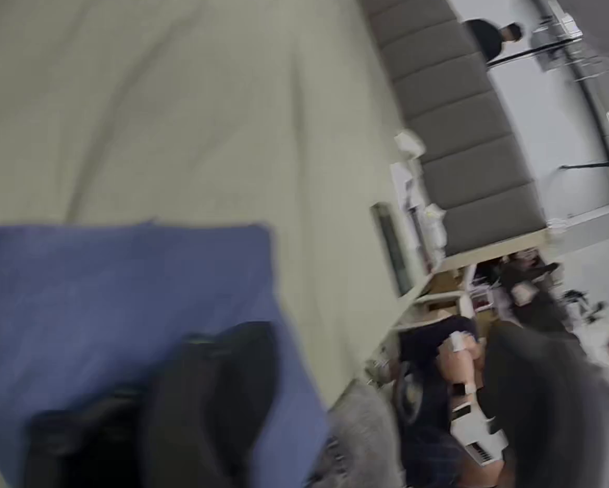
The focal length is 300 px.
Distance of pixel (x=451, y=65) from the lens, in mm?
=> 768 mm.
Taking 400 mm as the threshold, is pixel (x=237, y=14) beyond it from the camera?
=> No.
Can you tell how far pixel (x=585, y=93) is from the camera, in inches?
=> 140.7 in.
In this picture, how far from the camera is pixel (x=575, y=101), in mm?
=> 3796 mm.
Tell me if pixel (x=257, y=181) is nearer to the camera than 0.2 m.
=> No.
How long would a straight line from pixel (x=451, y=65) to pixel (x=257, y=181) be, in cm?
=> 90.2 cm.
